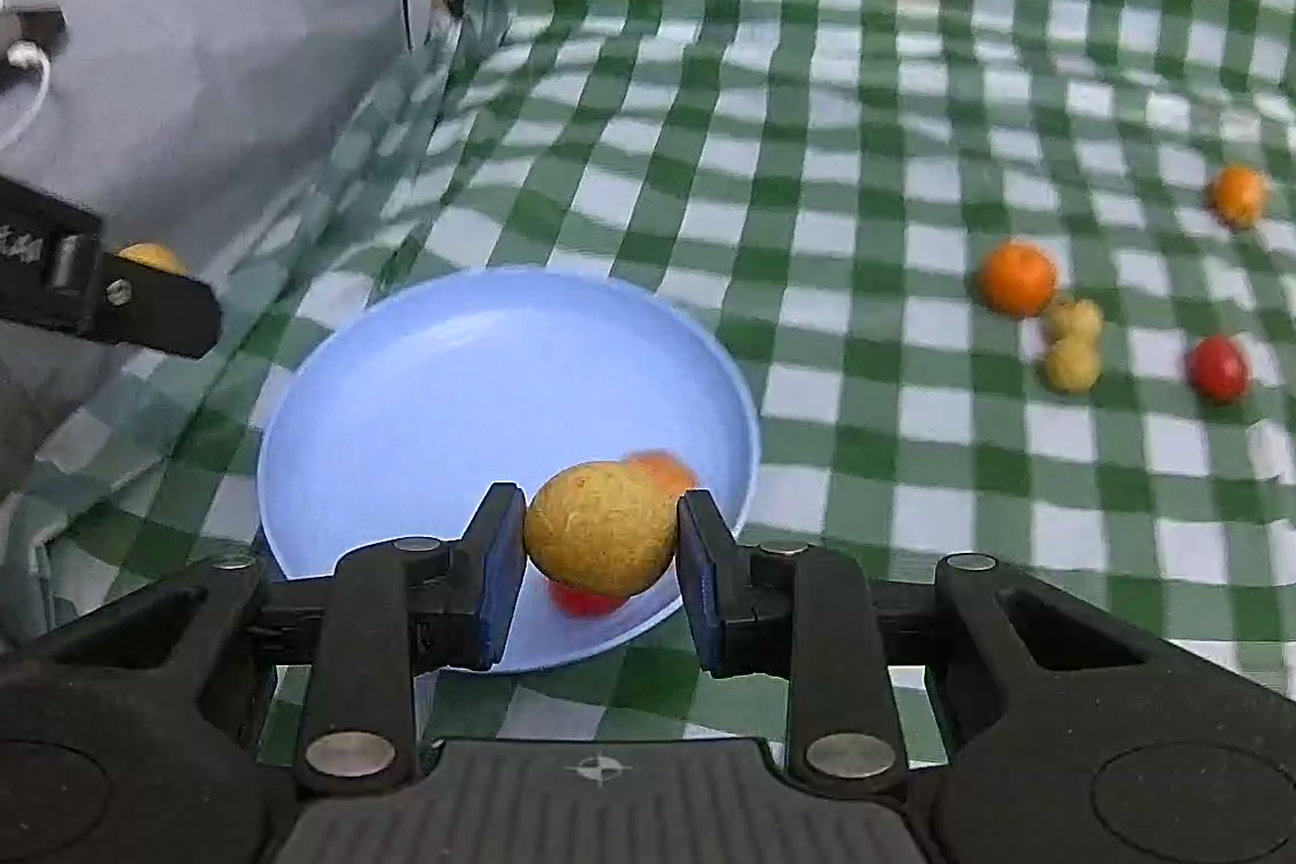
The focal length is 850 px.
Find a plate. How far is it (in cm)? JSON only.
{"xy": [468, 380], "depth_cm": 37.7}
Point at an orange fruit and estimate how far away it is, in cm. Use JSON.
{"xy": [1016, 273], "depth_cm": 38.3}
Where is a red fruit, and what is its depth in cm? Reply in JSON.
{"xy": [1218, 365], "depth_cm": 33.1}
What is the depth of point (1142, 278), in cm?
39.6
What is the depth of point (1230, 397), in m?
0.33
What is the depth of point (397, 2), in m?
0.57
